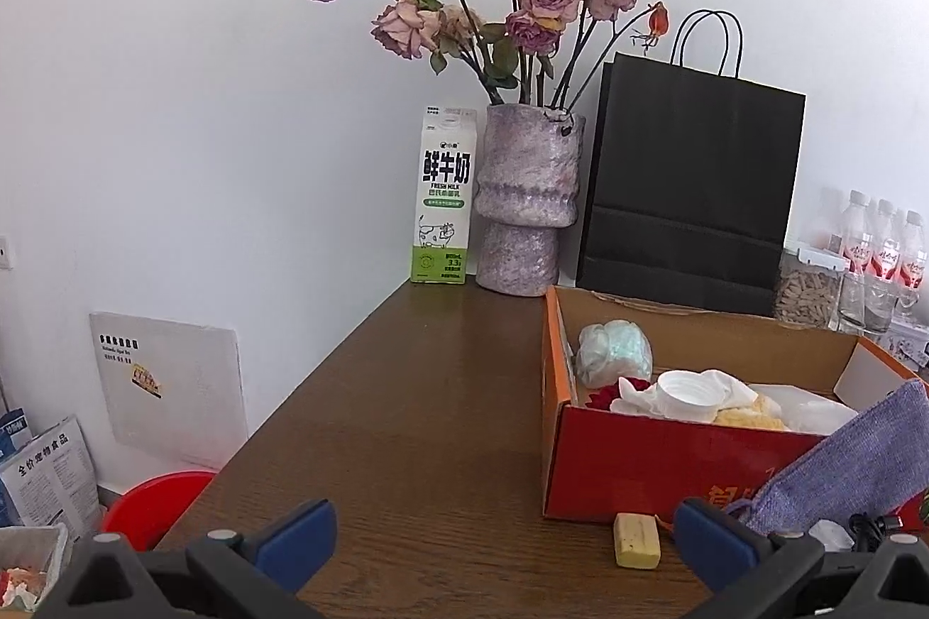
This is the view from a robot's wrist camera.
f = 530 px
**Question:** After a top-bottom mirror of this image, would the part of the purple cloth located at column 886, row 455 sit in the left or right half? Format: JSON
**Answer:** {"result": "right"}

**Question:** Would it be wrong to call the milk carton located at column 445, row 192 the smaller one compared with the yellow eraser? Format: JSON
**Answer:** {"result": "yes"}

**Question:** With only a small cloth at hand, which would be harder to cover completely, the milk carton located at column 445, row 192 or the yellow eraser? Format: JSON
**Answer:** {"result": "the milk carton"}

